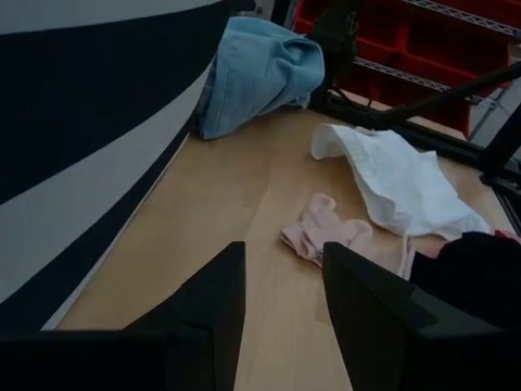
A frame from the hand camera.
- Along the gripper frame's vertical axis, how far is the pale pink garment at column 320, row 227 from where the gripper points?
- 11.8 cm down
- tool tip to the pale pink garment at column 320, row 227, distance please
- 31.3 cm
